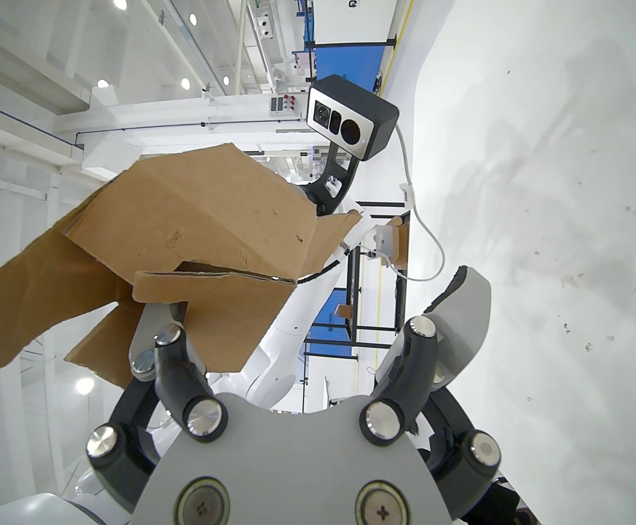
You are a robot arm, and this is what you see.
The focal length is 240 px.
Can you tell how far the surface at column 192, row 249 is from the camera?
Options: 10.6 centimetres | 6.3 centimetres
10.6 centimetres

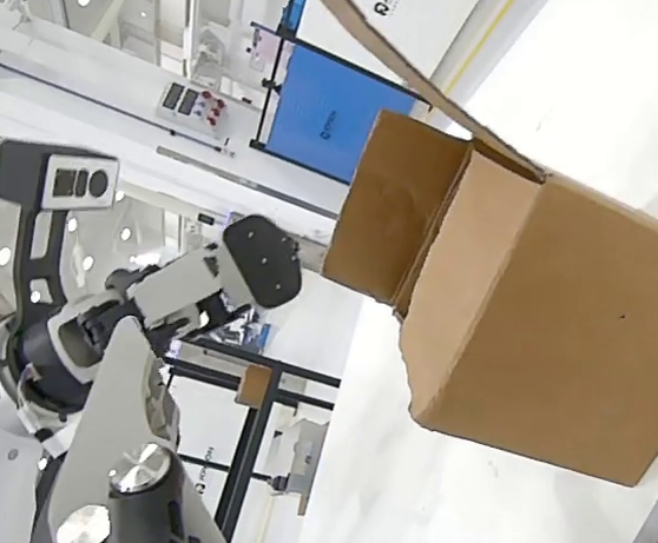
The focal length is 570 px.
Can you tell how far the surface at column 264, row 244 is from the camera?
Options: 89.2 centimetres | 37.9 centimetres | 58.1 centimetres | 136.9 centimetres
37.9 centimetres

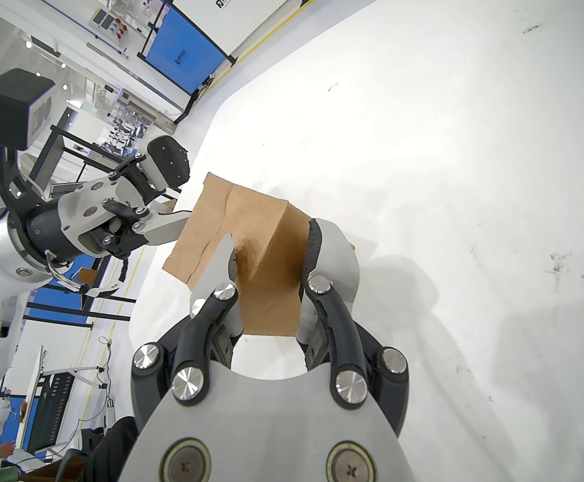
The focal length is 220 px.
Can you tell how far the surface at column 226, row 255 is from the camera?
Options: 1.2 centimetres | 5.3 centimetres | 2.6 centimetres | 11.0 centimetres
11.0 centimetres

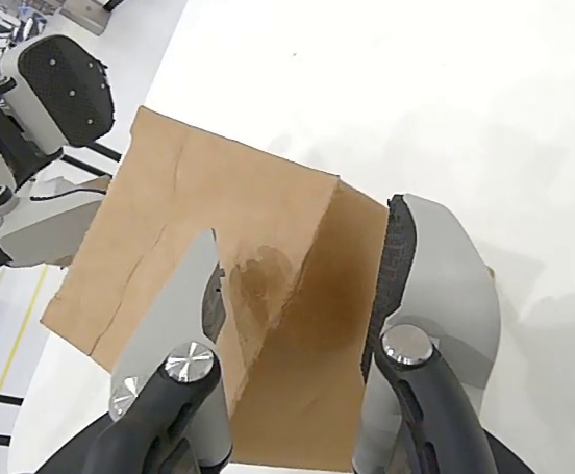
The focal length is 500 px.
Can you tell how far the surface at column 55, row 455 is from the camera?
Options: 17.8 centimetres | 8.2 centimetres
8.2 centimetres

